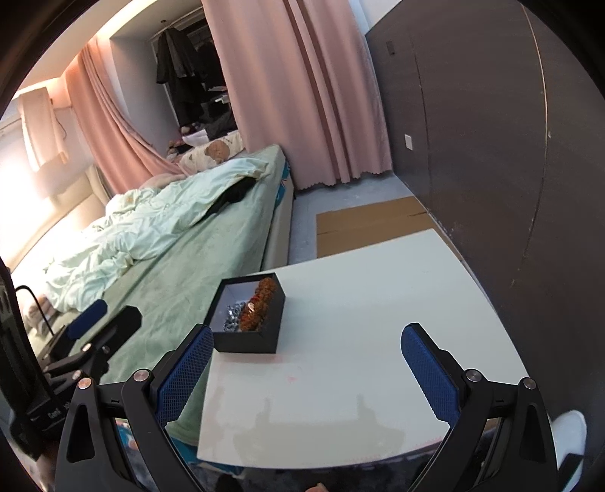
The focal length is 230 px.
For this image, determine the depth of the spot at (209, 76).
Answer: It's roughly 1.708 metres from the lens.
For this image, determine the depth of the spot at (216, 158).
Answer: It's roughly 1.678 metres from the lens.
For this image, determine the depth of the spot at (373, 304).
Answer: It's roughly 0.341 metres from the lens.
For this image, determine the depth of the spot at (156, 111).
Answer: It's roughly 1.667 metres from the lens.
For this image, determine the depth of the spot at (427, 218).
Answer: It's roughly 1.169 metres from the lens.
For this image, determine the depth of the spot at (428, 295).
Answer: It's roughly 0.317 metres from the lens.
